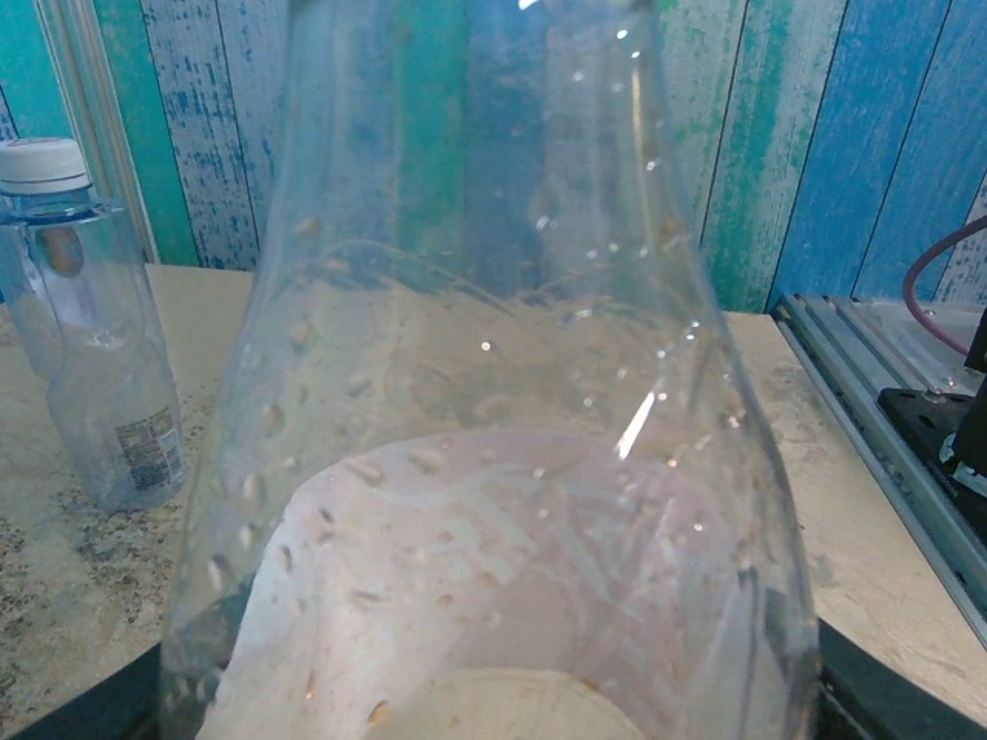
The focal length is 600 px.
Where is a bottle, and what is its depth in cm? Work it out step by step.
Position in the image: (73, 276)
Endpoints: (32, 139), (137, 507)
Size in the image = √((137 − 32)² + (507 − 139)²) = 383 px
Real size ≈ 18.2 cm
Distance = focal length × real size / size in the image = 600 × 18.2 / 383 = 28.5 cm
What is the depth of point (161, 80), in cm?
61.4
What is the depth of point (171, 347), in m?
0.483
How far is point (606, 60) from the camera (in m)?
0.525
